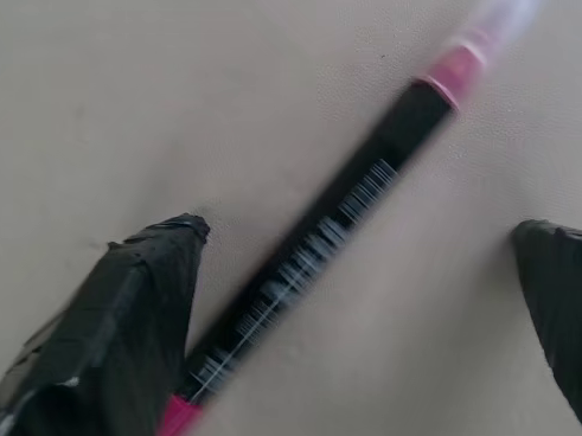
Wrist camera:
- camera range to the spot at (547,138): 10.4 cm
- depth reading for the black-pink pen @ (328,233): 10.0 cm
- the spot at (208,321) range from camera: 10.7 cm
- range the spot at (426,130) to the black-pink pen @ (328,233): 3.1 cm
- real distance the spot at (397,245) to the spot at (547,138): 4.3 cm
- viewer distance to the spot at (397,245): 10.5 cm
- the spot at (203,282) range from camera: 10.8 cm
